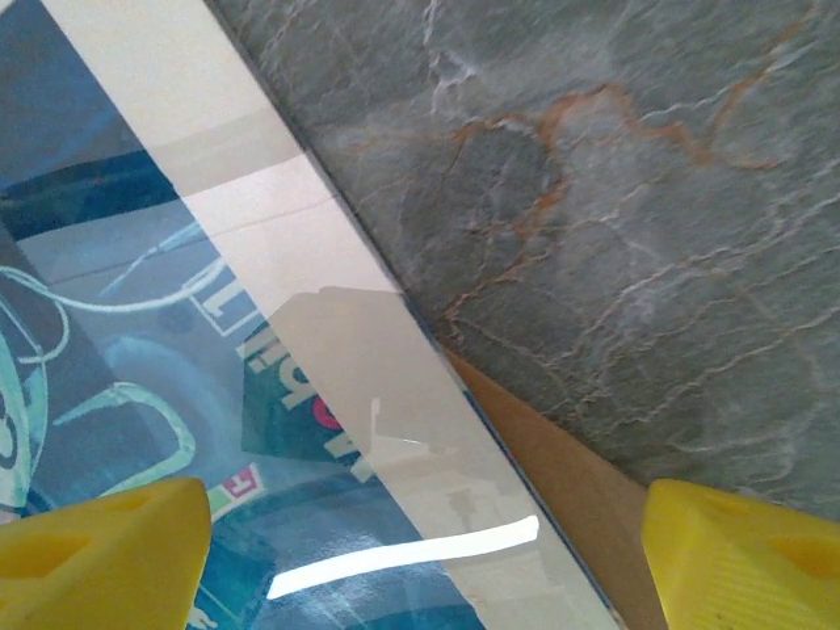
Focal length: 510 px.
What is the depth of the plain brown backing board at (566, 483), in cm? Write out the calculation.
Real size ~ 1.4 cm
Endpoints: (544, 499), (602, 460)
Size in pixels = sqrt((602 - 544)**2 + (499 - 460)**2) = 70 px
Distance = focal length * real size / size in pixels = 510 * 1.4 / 70 = 10.2 cm
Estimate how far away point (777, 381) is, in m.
0.095
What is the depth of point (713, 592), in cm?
7.3
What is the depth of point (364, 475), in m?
0.107
